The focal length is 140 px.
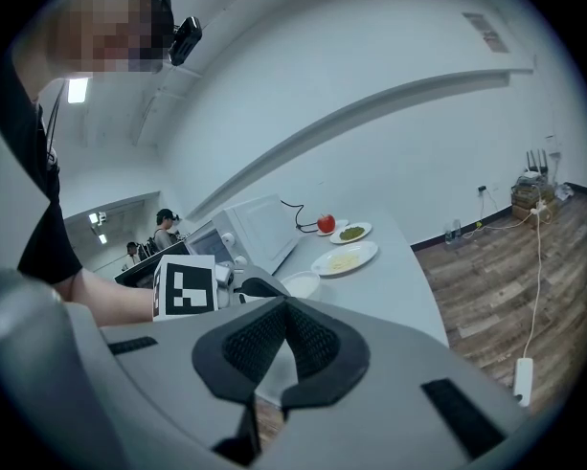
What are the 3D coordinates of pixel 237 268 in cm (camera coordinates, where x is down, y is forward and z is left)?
(5.2, 21.2, 8.7)

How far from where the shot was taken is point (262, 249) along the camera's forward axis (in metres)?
0.447

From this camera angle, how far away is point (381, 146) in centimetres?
103.5

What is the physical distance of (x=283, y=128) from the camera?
1136 millimetres

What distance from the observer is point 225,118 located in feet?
4.136

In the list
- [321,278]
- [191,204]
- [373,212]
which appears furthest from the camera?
[191,204]

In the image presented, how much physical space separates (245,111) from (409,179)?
173.1 cm

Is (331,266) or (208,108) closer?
(331,266)

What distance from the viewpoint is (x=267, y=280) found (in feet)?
0.754

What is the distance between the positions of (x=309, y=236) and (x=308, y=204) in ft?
2.823

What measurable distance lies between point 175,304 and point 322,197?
1431mm

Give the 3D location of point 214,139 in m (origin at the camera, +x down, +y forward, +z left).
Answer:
(-1.154, 1.413, 0.948)

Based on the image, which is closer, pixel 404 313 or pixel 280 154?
pixel 404 313

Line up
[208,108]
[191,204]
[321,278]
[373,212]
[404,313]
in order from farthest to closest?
[191,204]
[208,108]
[373,212]
[321,278]
[404,313]

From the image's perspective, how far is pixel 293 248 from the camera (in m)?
0.616

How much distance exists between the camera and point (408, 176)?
1.047m

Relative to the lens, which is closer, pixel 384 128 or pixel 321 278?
pixel 321 278

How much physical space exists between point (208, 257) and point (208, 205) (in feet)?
7.517

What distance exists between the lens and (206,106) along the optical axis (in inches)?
49.72

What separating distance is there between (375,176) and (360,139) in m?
0.362

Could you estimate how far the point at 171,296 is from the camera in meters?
0.110

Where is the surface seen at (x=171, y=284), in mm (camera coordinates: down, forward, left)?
(51, 115, 120)

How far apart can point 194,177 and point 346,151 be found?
2009mm
